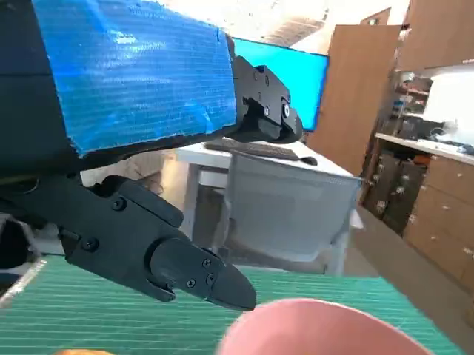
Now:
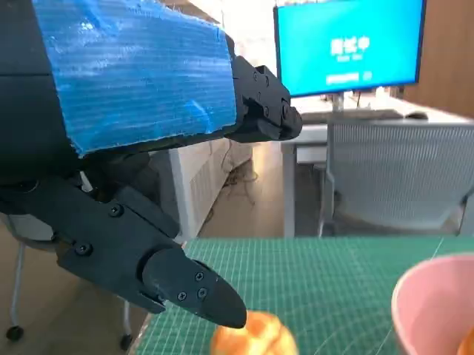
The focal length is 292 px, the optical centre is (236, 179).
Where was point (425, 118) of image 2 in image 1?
[315, 164]
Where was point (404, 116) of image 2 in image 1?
[299, 158]
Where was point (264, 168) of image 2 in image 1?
[172, 183]
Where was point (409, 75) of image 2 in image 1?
[308, 123]
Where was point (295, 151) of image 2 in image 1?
[200, 173]
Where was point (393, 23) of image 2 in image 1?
[301, 77]
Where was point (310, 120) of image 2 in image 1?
[218, 146]
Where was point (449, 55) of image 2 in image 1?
[344, 114]
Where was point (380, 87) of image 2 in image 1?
hidden
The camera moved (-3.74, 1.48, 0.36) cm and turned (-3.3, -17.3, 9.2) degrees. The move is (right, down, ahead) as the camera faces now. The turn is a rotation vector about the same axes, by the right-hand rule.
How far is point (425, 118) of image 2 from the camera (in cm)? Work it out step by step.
In image 1: (315, 164)
Lens distortion: small
With the camera's turn undone = (315, 164) rotated by (3.3, 17.3, -9.2) degrees = (416, 122)
Disparity in x = 416 - 425 = -9 px, too small to triangulate
Depth by eye ≈ 109.7 cm
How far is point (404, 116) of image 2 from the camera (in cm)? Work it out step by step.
In image 1: (299, 158)
Lens distortion: small
With the camera's turn undone = (299, 158) rotated by (3.3, 17.3, -9.2) degrees = (395, 119)
Disparity in x = 395 - 404 = -9 px, too small to triangulate
Depth by eye ≈ 112.5 cm
